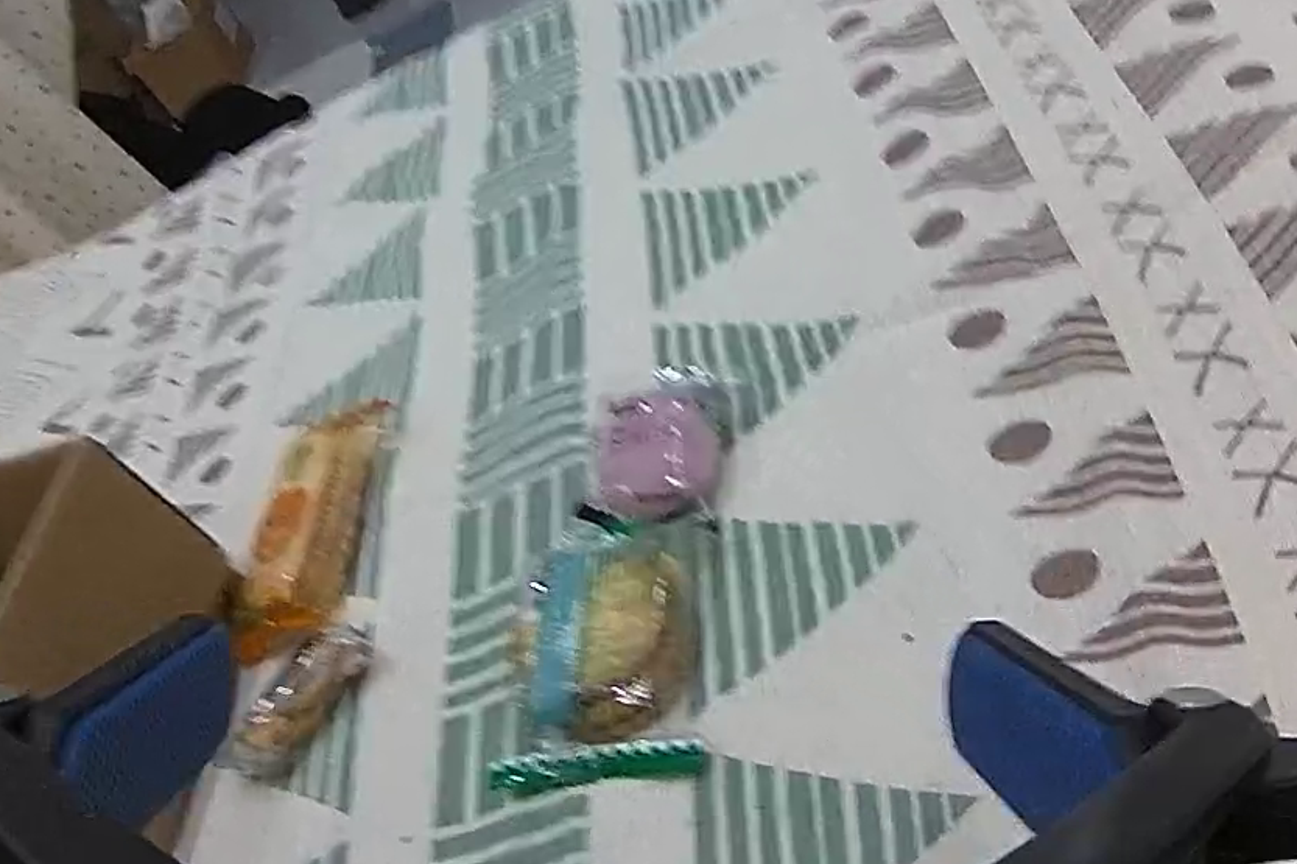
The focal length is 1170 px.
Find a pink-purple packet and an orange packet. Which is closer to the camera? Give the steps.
Pink-purple packet: pixel (664, 452), depth ≈ 34.8 cm
Orange packet: pixel (321, 514), depth ≈ 41.4 cm
Depths: 34.8 < 41.4
Closer: pink-purple packet
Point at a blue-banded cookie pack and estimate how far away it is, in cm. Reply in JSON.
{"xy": [612, 631], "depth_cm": 30.6}
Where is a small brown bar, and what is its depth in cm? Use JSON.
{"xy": [298, 701], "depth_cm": 35.8}
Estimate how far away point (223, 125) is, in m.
1.773
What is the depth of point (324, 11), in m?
2.239
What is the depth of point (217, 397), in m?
0.551
